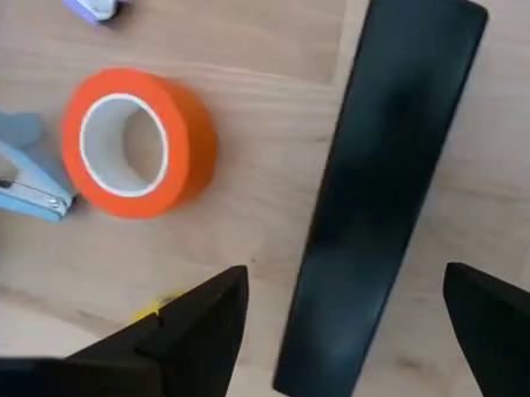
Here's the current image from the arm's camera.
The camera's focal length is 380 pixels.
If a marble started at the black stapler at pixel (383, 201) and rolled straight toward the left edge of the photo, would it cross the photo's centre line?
yes
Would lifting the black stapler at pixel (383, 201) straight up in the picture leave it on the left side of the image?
no
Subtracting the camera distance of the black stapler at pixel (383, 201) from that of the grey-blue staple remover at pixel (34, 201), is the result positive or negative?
positive
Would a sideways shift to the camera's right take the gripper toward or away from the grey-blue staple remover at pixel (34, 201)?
away from
